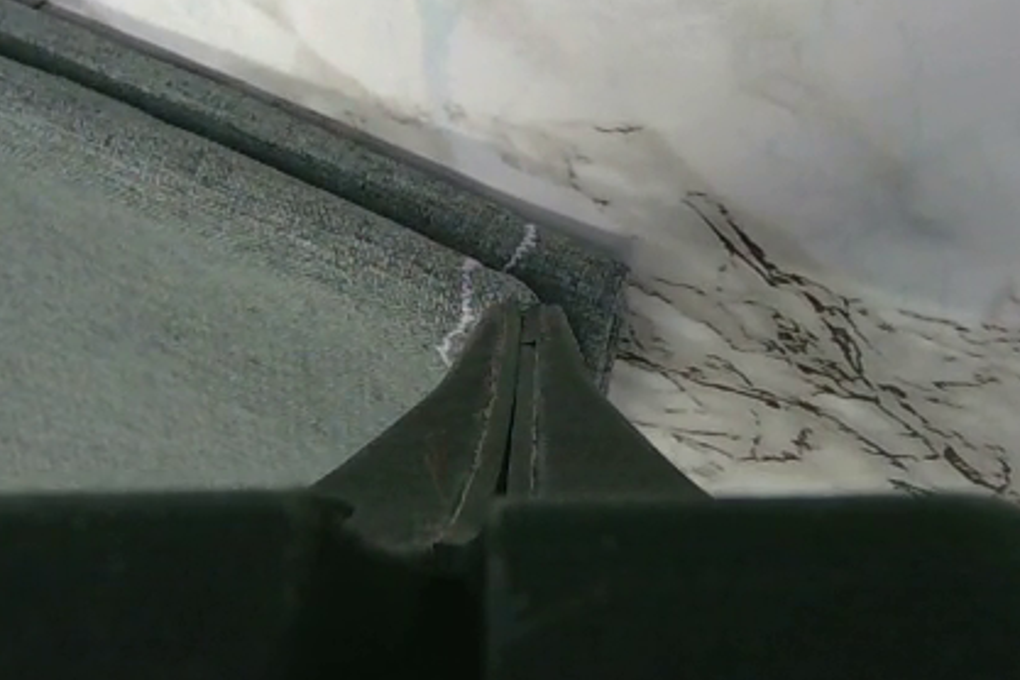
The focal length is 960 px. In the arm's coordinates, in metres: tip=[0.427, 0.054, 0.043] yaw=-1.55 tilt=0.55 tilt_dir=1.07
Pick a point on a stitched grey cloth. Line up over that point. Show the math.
Stitched grey cloth: pixel (133, 306)
Spot straight below the gripper: (598, 240)
Gap right in the image ≈ -0.132 m
Gap up in the image ≈ -0.064 m
Image right, in the arm's axes = (cos(yaw), sin(yaw)) = (cos(-1.55), sin(-1.55)) = (0.021, -1.000)
Image up, in the arm's axes = (-sin(yaw), cos(yaw)) = (1.000, 0.021)
Move = gap right × image right + gap up × image up = -0.132 × (0.021, -1.000) + (-0.064) × (1.000, 0.021) = (-0.067, 0.131) m
Target = tip + move = (0.427, 0.054) + (-0.067, 0.131) = (0.360, 0.185) m
Distance to move = √((-0.067)² + 0.131²) = 0.147 m
Lined up to begin with (within 0.02 m)? 0.147 ≥ 0.02, so no
